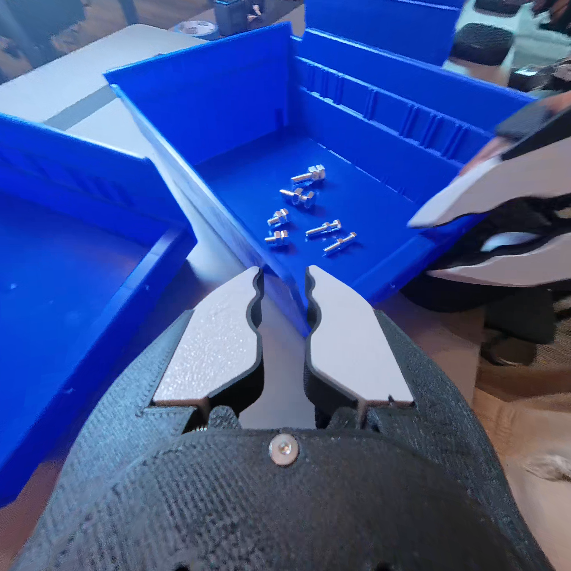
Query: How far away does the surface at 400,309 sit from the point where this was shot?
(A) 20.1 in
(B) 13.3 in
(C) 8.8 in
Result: C
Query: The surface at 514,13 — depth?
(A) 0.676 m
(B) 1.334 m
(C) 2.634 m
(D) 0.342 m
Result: A
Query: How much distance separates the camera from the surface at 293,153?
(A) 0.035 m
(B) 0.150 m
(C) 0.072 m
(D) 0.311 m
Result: D
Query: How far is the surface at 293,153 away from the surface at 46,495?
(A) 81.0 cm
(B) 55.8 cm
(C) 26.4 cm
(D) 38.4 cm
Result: D
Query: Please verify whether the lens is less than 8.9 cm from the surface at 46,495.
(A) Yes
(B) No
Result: B
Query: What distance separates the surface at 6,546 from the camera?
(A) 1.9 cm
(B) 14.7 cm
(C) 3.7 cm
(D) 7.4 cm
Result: B
